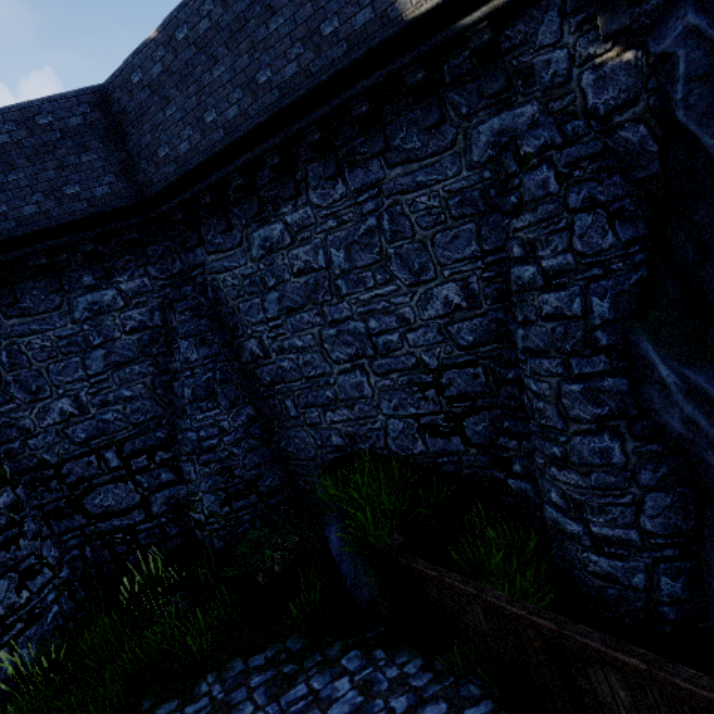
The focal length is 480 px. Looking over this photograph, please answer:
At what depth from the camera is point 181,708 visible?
6600mm

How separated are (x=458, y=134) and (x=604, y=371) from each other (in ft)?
13.3

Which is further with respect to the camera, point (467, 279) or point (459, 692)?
point (467, 279)

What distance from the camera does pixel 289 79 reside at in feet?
25.7

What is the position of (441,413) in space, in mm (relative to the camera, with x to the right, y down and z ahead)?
(1558, 1033, 8721)

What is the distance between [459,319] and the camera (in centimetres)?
800

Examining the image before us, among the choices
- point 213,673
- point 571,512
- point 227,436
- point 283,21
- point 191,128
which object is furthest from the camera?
point 227,436

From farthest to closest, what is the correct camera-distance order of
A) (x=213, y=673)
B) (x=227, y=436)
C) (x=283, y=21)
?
(x=227, y=436) → (x=283, y=21) → (x=213, y=673)

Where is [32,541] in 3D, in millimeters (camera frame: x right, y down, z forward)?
(-6521, 3708, 9619)

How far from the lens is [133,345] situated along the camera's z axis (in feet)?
37.2

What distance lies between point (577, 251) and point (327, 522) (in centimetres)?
617

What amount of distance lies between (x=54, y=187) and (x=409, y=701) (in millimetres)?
11492

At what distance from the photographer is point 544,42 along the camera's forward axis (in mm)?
6249

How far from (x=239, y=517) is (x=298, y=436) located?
2.19 metres

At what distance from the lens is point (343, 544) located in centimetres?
840

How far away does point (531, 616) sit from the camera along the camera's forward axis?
179 inches

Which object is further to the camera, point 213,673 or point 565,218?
point 213,673

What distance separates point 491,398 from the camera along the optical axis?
8115mm

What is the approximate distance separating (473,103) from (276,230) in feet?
14.3

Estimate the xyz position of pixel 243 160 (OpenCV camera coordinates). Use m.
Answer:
(-2.12, -3.68, 8.93)

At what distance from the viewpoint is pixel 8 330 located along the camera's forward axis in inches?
427

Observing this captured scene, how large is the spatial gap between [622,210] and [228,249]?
298 inches

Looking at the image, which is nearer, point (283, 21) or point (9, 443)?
point (283, 21)
